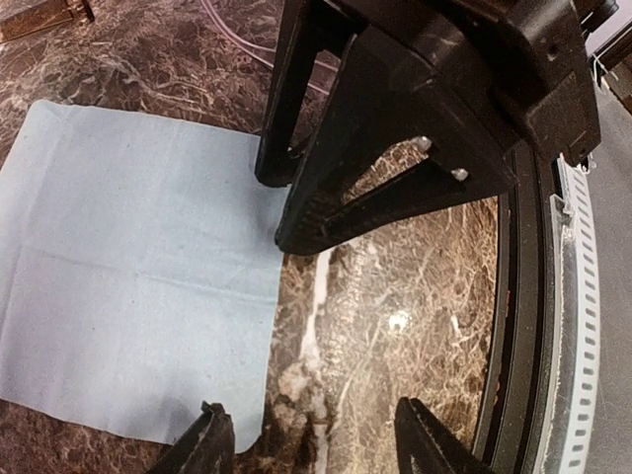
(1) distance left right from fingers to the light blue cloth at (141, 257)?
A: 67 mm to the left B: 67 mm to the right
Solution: A
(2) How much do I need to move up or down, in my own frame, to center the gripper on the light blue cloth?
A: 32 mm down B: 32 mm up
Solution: B
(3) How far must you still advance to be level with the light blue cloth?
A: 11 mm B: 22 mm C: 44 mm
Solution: C
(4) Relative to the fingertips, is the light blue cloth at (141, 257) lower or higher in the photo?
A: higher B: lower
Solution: A
